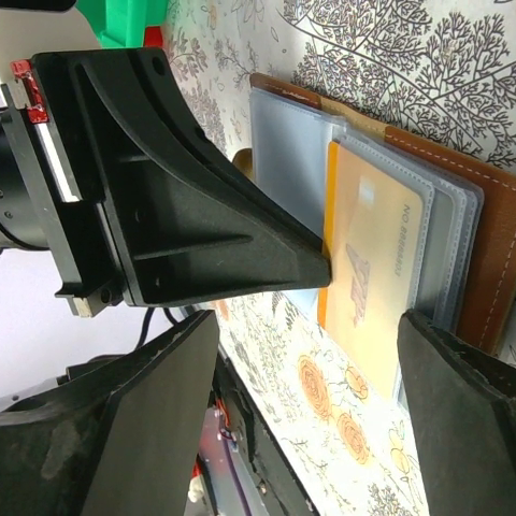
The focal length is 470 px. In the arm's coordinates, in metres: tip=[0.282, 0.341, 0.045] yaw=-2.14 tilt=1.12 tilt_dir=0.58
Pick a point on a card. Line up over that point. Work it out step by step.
Card: pixel (376, 269)
Where the gripper would land: (384, 295)
Offset right in the picture ~ -0.004 m
Offset up in the picture ~ 0.008 m
Picture right, in the arm's axes = (cos(yaw), sin(yaw)) = (cos(-2.14), sin(-2.14)) = (-0.539, -0.842)
Picture up, in the arm's axes = (-sin(yaw), cos(yaw)) = (0.842, -0.539)
Move = offset right * picture right + offset up * picture up = -0.004 * (-0.539, -0.842) + 0.008 * (0.842, -0.539) = (0.009, -0.001) m
Goal = tip + move = (0.282, 0.341) + (0.009, -0.001) = (0.291, 0.340) m
Length of the move = sqrt(0.009**2 + (-0.001)**2) = 0.009 m
Lined up to begin with (within 0.02 m)? 0.009 < 0.02, so yes
